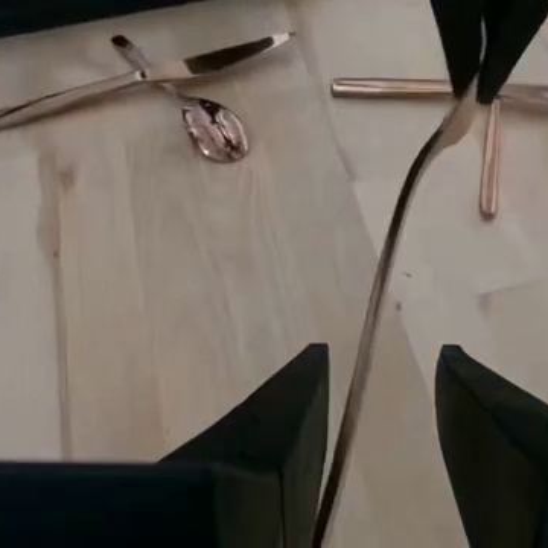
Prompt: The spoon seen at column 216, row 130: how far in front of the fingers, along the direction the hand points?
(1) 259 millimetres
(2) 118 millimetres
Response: 1

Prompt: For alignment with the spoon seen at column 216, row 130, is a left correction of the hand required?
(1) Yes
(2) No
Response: 1

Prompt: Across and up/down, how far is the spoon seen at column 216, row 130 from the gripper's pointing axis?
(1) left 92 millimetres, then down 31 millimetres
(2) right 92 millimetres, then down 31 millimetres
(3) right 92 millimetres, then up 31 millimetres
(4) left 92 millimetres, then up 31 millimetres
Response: 4

